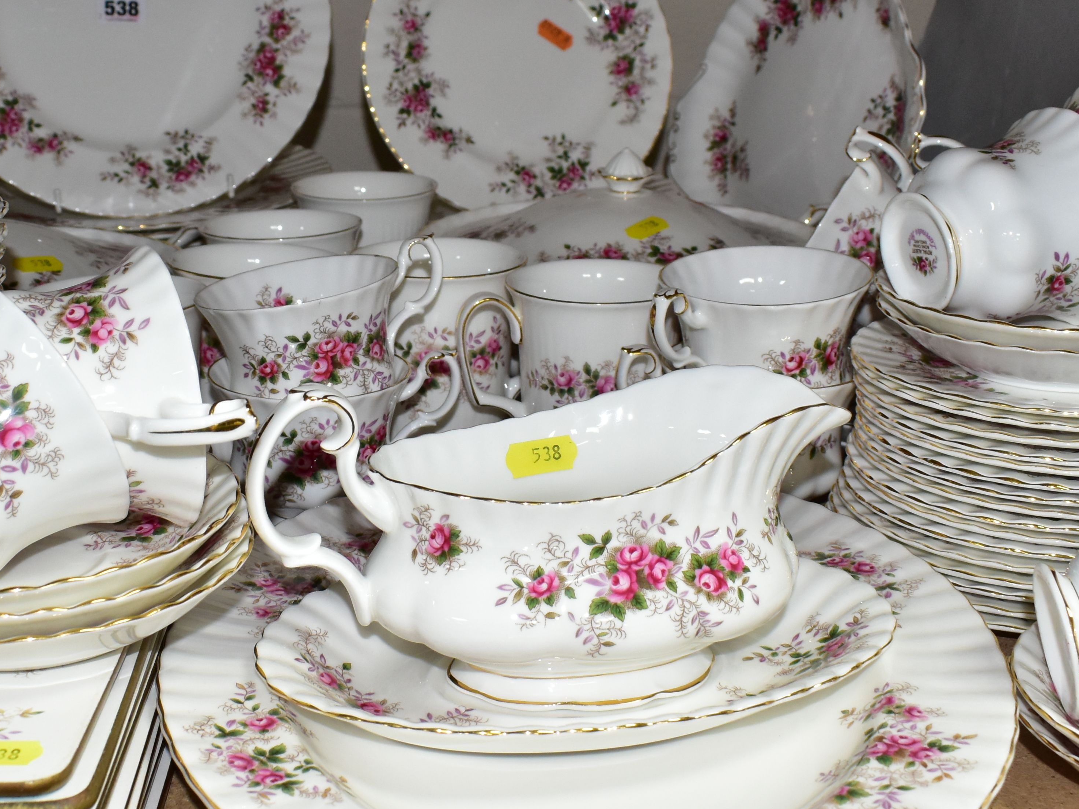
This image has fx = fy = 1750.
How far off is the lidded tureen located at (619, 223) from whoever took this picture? Roughly 0.994 m.
